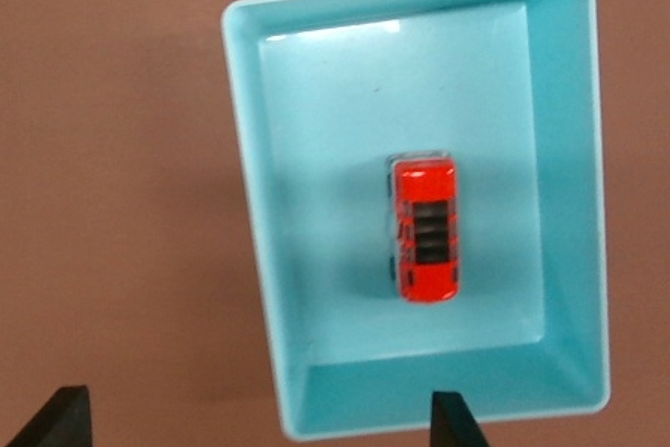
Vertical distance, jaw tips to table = 13.5 inches
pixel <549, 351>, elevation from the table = 0.9 inches
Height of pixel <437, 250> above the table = 2.5 inches
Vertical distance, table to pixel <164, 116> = 0.0 inches
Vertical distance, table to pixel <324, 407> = 2.8 inches
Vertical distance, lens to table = 19.5 inches
